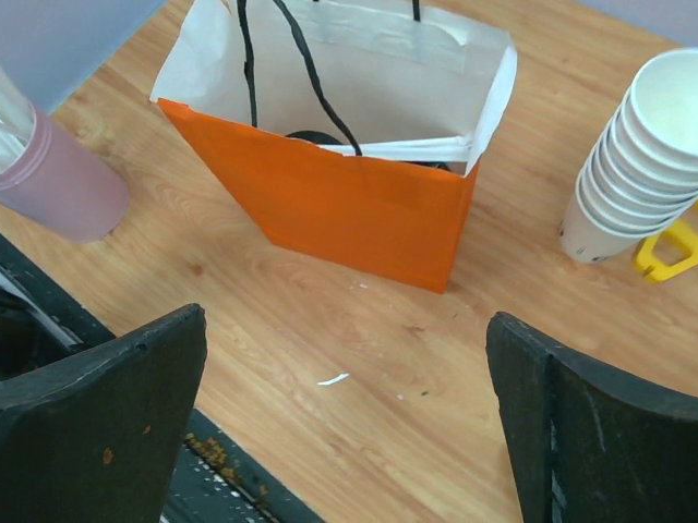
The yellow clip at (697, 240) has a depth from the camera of 480 millimeters.
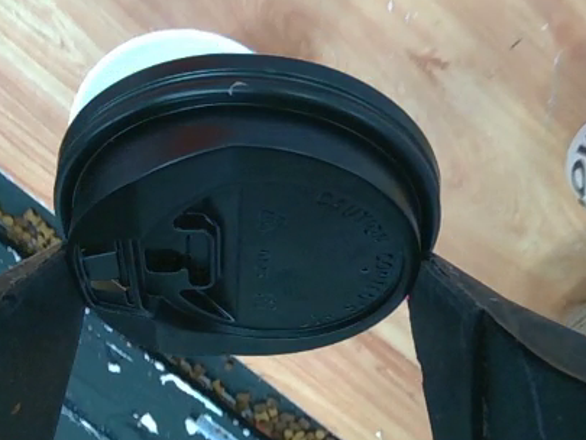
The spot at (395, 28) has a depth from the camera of 324 millimeters.
